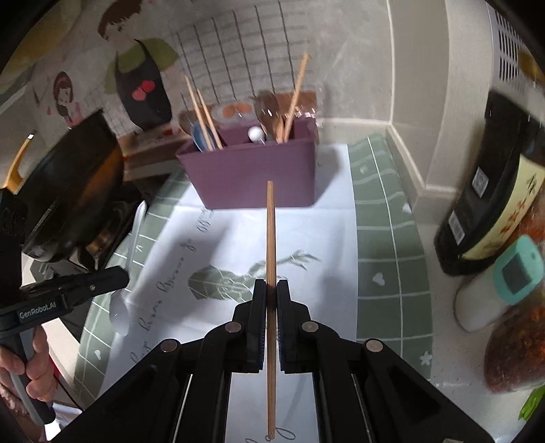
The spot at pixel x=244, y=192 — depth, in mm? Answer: Approximately 293 millimeters
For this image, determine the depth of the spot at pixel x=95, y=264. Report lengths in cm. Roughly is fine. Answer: Approximately 29 centimeters
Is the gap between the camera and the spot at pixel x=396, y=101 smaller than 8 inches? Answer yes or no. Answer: No
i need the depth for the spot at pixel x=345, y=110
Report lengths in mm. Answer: Approximately 338 millimeters
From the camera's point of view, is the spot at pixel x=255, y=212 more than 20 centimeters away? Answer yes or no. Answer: Yes
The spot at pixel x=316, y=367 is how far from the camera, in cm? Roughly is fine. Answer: Approximately 7 centimeters
